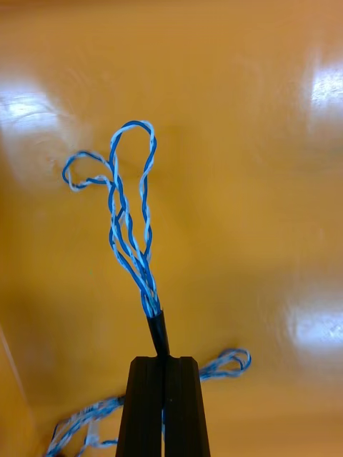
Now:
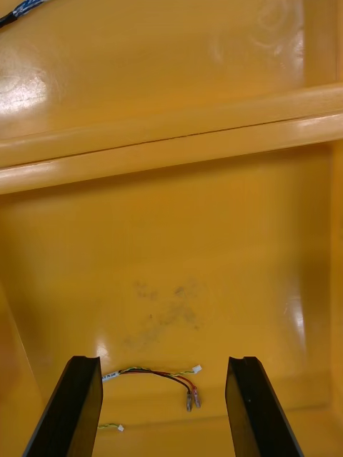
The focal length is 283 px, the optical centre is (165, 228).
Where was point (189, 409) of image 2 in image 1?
out of view
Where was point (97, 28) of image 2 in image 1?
[245, 401]
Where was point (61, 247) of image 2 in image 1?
out of view
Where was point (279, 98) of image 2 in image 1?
out of view
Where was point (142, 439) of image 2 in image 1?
out of view
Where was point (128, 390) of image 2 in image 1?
out of view
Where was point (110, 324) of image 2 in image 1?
out of view
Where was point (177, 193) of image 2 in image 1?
out of view
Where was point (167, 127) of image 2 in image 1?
out of view
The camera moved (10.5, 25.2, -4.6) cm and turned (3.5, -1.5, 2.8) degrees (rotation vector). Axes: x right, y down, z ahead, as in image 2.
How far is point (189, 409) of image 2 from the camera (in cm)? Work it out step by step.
Match in image 1: out of view, so can't triangulate
Depth by eye ≈ 28.8 cm
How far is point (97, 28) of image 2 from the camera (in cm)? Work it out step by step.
Match in image 1: (245, 401)
Lens distortion: small
Corrected for the turn = (245, 401) rotated by (-3.5, 1.5, -2.8) degrees = (266, 423)
Disparity in y = 423 − 28 = 395 px
Pixels from centre = 423 − 228 = 195 px
Depth = (focal length × move down − pixels from centre × move ahead) / disparity = (283 × 25.2 − 195 × (-4.6)) / 395 = (7131.6 − (-897)) / 395 = 8028.6 / 395 = 20.3 cm
